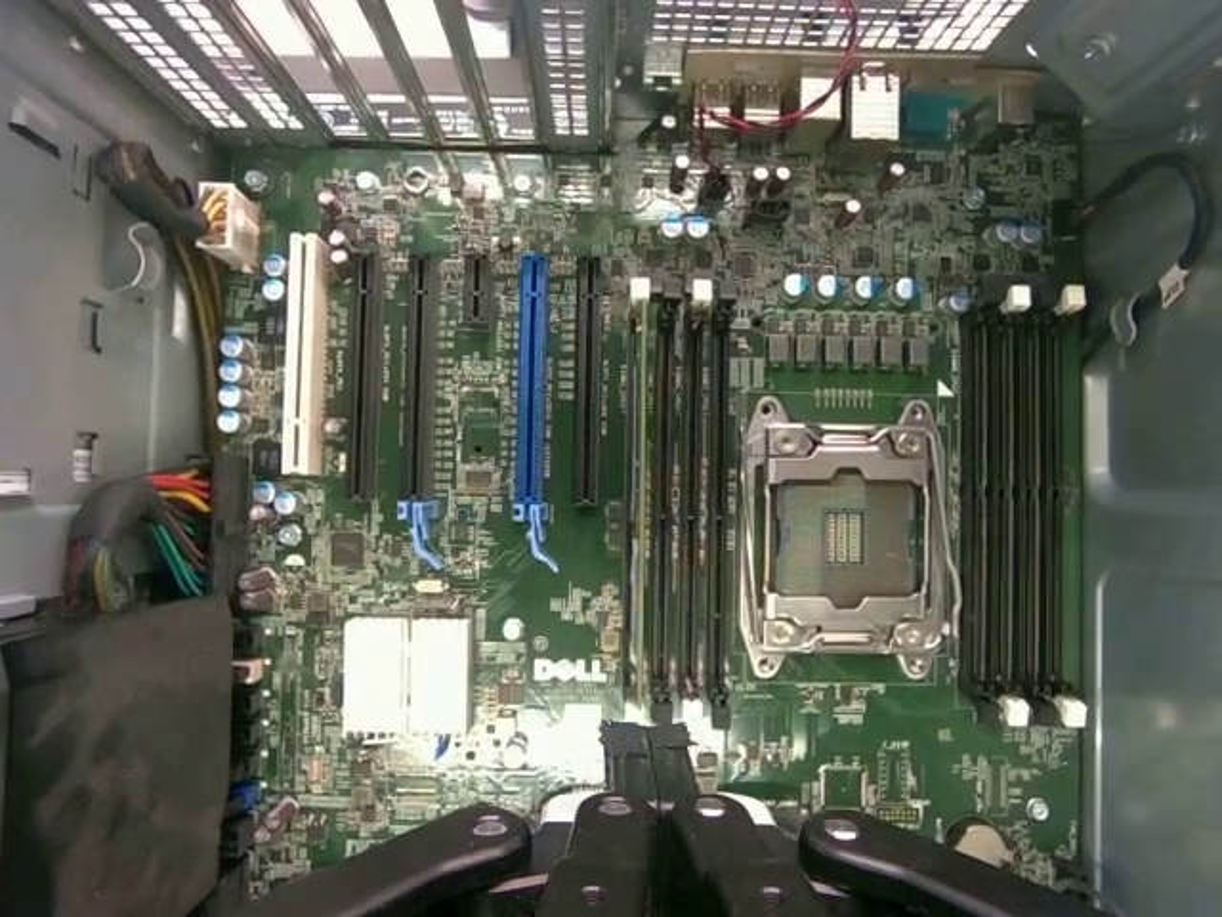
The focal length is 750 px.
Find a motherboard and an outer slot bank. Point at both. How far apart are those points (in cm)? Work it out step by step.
Motherboard: pixel (879, 230), depth ≈ 28.5 cm
Outer slot bank: pixel (1020, 497), depth ≈ 27.8 cm
Difference in the image plane ≈ 11.3 cm
Depth difference = 28.5 - 27.8 = 0.7 cm
Distance = √(difference in the image plane² + depth difference²) = √(11.3² + 0.7²) = 11.3 cm
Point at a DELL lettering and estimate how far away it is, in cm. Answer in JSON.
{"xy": [569, 671], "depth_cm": 27.7}
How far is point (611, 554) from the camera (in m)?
0.279
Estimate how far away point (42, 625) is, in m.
0.181
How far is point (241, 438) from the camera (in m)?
0.278
